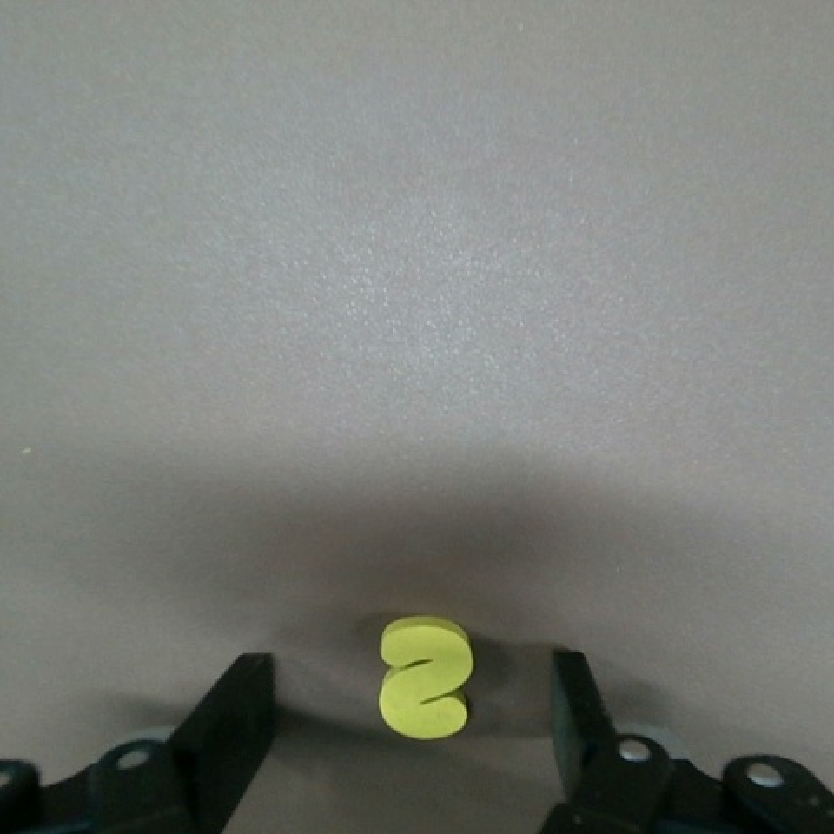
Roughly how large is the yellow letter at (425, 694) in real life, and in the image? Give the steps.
True size ≈ 2.6 cm
Edges: (424, 739), (427, 617)
Apparent size = √((427 − 424)² + (739 − 617)²) = 122 px
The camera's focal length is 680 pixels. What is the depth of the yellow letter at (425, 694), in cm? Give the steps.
Distance = focal length × true size ÷ apparent size = 680 × 2.6 ÷ 122 = 14.5 cm
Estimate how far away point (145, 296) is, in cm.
14.7
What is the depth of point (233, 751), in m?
0.133
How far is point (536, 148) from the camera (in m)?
0.148
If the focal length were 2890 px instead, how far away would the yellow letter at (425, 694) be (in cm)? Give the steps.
Distance = focal length × true size ÷ apparent size = 2890 × 2.6 ÷ 122 = 61.6 cm
